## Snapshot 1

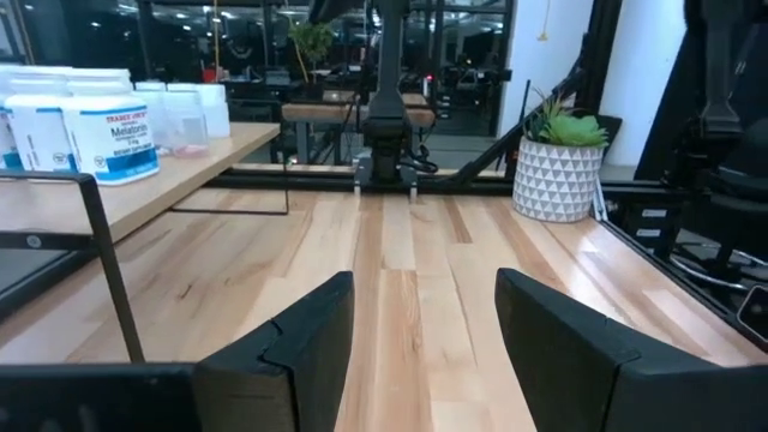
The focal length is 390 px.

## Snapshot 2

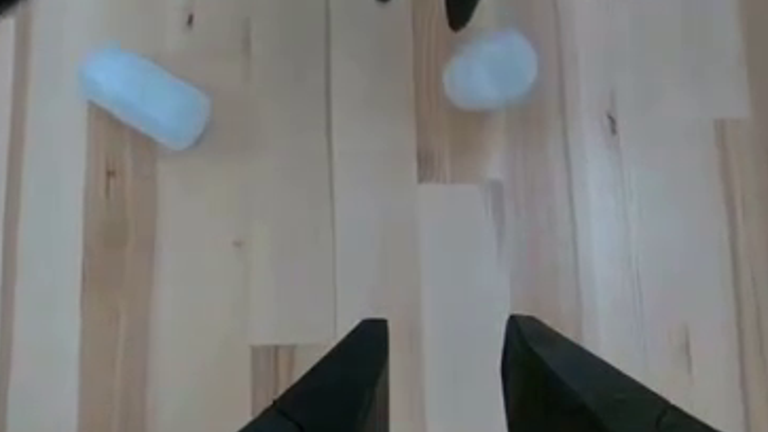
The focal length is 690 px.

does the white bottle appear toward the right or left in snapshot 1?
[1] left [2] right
1
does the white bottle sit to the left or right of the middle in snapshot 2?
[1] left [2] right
1
